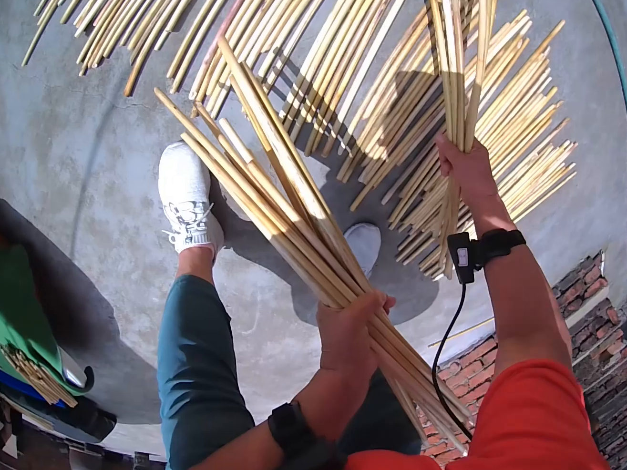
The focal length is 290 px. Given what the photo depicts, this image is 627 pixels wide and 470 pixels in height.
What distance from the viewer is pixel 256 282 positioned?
742 mm

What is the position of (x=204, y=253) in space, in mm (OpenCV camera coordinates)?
(-188, 31, 482)

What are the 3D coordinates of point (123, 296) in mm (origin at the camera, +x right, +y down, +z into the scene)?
(-531, 161, 675)

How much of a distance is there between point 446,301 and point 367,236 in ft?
1.908

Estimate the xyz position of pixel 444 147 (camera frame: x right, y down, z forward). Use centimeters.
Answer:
(18.3, -12.7, 37.4)

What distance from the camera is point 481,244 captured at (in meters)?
0.336

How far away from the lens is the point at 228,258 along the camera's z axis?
0.663 m

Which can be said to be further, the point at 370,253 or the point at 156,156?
the point at 370,253

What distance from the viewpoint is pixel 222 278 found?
702 mm

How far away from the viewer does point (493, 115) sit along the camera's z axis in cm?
48.3

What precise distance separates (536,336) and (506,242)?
0.405 ft

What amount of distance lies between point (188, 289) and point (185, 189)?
0.559 ft

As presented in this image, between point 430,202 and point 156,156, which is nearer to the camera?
point 156,156

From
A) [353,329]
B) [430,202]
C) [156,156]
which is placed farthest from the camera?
[430,202]

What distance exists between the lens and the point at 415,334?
1087 millimetres

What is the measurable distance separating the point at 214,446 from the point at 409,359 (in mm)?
241

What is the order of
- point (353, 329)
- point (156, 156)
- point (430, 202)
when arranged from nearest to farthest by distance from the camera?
point (353, 329) → point (156, 156) → point (430, 202)

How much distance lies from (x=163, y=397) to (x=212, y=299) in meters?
0.178

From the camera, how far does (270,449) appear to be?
0.693 feet

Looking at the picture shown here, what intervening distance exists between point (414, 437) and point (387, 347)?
0.226 metres

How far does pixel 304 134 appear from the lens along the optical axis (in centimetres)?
48.6

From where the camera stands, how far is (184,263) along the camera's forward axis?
0.457 meters
